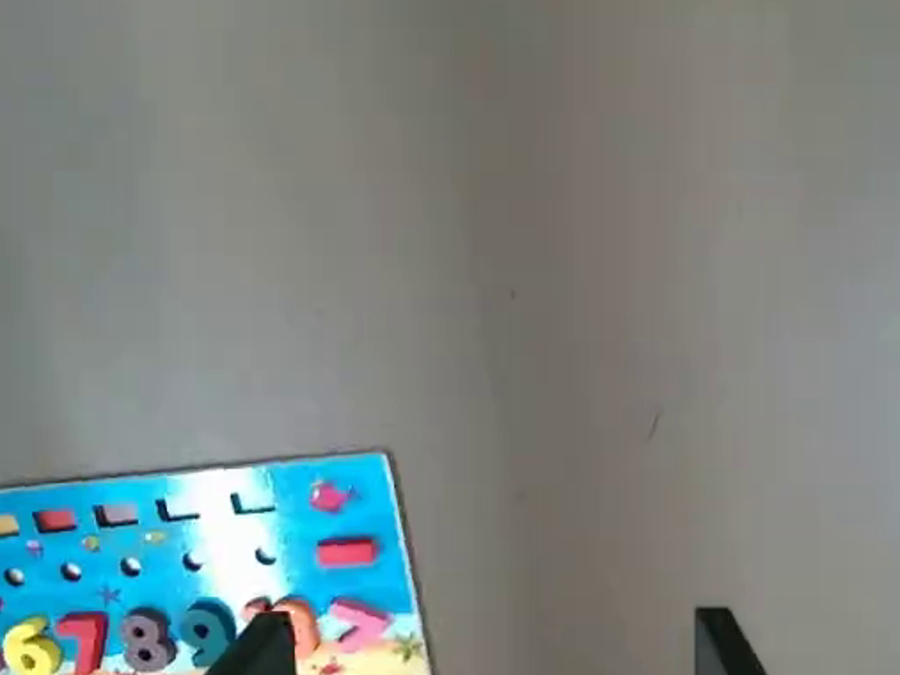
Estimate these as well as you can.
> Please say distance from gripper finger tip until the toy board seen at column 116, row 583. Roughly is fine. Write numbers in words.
Thirty-five centimetres.
